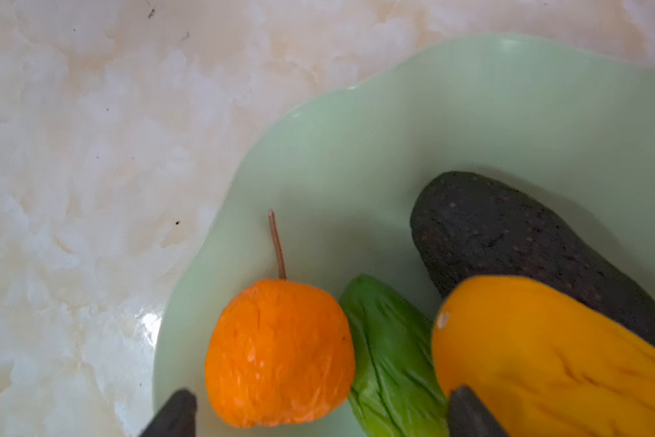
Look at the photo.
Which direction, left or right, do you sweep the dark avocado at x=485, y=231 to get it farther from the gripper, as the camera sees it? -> right
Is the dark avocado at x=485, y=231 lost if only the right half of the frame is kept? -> no
